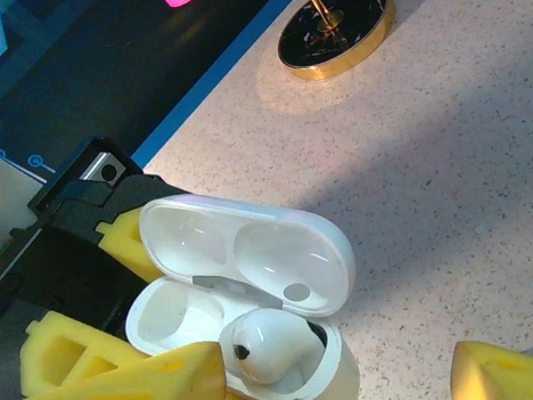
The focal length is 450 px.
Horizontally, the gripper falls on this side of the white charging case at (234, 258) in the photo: right
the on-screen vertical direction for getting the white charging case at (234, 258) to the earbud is down
